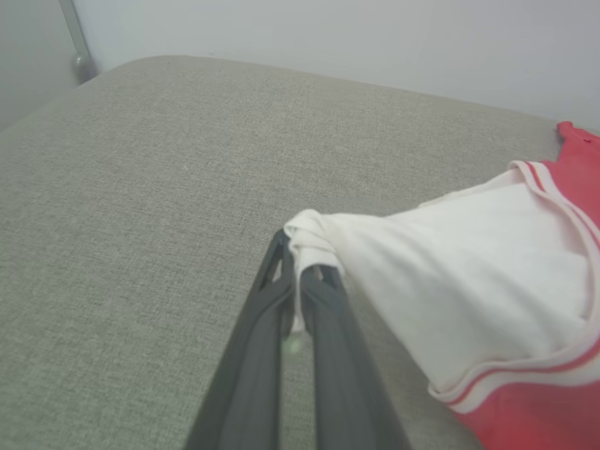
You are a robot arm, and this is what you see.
### Nearer to camera: the metal pole at [72, 30], or the pale wall at [422, 37]?
the pale wall

### What distance is the spot at pixel [598, 81] from the camera at (millimetres)?
486 mm

### What depth does the camera see the spot at pixel [302, 392] at (millimetres)?
155 mm

### Quick one: depth of the spot at pixel [187, 374] (millimetres)?
158 mm

### Estimate the distance between the camera and the spot at pixel [146, 379]. [millimetres]
156 mm

